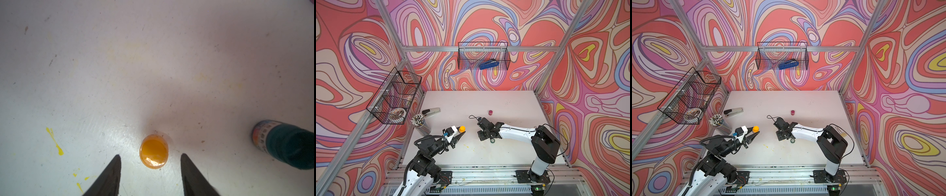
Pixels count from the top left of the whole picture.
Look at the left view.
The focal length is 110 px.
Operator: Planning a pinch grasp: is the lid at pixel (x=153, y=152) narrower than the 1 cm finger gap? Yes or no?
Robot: No.
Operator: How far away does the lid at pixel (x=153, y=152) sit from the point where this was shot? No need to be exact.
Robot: About 12 cm.
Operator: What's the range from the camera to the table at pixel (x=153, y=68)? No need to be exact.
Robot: About 13 cm.
